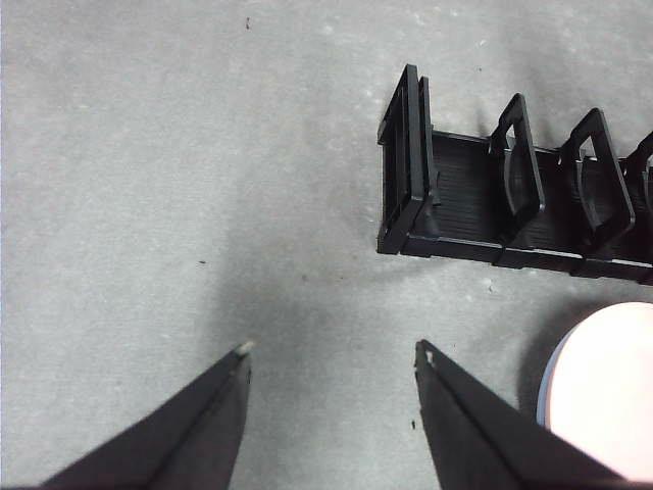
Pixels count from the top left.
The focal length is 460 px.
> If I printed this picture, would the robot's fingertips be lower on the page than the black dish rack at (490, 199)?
yes
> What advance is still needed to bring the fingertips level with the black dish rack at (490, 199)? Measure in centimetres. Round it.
28 cm
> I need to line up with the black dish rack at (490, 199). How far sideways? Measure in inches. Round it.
5 in to the right
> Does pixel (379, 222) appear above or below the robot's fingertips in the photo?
above
